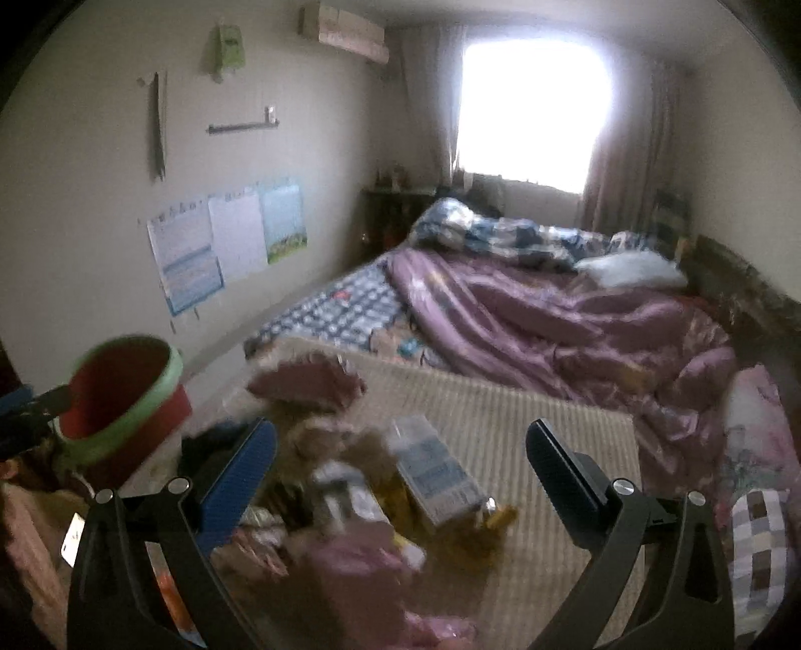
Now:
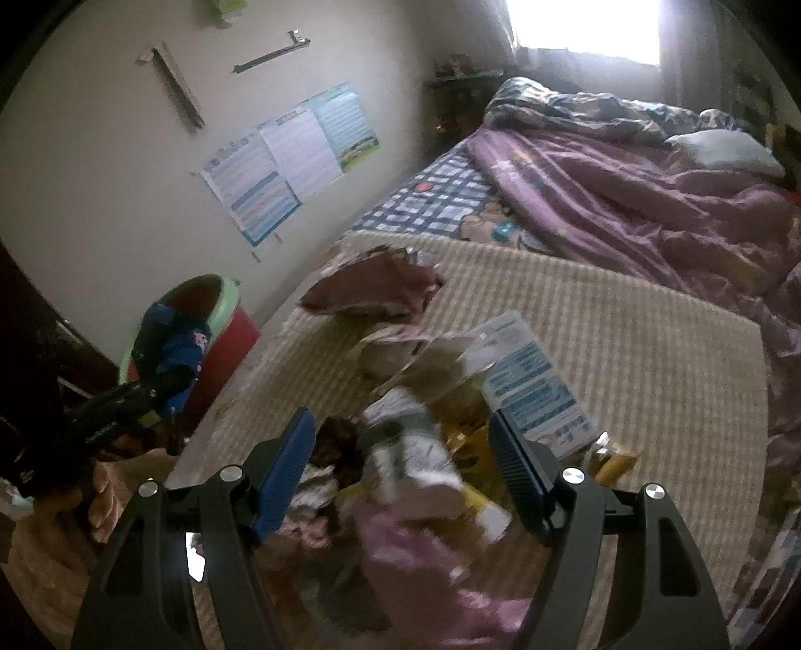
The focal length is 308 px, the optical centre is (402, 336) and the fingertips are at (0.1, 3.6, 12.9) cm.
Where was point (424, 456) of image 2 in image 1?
[364, 502]
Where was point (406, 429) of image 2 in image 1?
[348, 482]
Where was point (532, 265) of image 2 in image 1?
[435, 380]
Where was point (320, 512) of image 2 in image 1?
[277, 550]
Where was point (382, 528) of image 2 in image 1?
[339, 549]
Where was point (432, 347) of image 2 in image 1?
[358, 435]
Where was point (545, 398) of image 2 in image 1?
[445, 474]
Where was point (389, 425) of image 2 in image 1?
[334, 480]
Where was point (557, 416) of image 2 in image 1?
[454, 486]
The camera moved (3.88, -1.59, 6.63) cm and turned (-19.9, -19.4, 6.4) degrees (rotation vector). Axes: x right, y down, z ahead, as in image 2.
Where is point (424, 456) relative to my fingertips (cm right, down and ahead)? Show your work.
In image 1: (364, 502)
Lens distortion: too large to triangulate
Estimated depth ≈ 12.8 cm
Right of the camera ≈ 1.0 cm
Down from the camera ≈ 5.2 cm
Offset = (right, down, depth) − fingertips = (1.0, 5.2, 12.8) − (0.1, 3.6, 12.9) = (0.9, 1.6, -0.1) cm
Between the fingers? maybe
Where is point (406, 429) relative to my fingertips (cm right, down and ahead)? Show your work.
In image 1: (348, 482)
Lens distortion: too large to triangulate
Estimated depth ≈ 14.2 cm
Right of the camera = (x − centre x) × depth / focal length = (406 − 402) × 14.2 / 308 = 0.2 cm
Down from the camera = (y − centre y) × depth / focal length = (429 − 336) × 14.2 / 308 = 4.3 cm
Offset = (right, down, depth) − fingertips = (0.2, 4.3, 14.2) − (0.1, 3.6, 12.9) = (0.1, 0.7, 1.3) cm
Between the fingers? maybe
